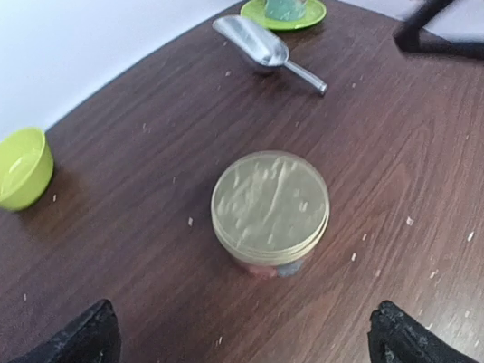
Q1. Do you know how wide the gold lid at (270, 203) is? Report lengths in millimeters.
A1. 82

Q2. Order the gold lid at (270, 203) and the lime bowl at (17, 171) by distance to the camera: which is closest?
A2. gold lid

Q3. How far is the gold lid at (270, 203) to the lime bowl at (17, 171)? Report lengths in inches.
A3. 13

